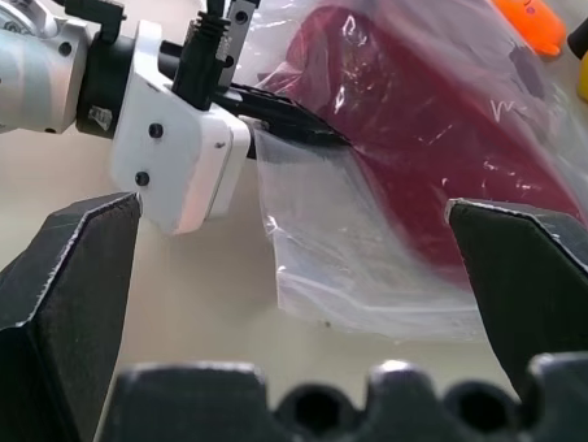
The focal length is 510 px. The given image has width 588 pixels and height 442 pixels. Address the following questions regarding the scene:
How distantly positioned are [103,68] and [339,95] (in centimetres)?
12.0

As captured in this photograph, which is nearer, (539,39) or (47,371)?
(47,371)

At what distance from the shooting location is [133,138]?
18.6cm

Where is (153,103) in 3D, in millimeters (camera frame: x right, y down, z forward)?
(-50, -42, 179)

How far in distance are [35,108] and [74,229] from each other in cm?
15.5

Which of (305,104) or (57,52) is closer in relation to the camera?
(57,52)

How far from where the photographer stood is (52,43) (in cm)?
19.3

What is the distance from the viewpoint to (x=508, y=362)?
0.281 ft

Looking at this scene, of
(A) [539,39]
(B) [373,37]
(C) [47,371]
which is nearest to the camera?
(C) [47,371]

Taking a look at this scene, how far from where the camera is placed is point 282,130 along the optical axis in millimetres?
250

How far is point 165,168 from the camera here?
0.18m

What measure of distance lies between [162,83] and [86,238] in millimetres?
124

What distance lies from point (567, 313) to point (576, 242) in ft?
0.03

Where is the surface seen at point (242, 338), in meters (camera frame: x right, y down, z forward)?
(-0.023, 0.052, 0.232)

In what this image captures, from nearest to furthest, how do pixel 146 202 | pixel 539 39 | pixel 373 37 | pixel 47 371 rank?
pixel 47 371
pixel 146 202
pixel 373 37
pixel 539 39

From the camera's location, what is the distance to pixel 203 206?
18.9 centimetres

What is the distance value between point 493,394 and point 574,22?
520 millimetres

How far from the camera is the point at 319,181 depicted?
0.862 ft

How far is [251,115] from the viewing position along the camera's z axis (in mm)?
233

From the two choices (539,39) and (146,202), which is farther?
(539,39)

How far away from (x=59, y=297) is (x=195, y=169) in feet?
0.39

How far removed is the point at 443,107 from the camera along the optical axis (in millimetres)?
253

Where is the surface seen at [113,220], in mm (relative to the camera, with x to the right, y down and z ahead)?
(-30, 0, 83)
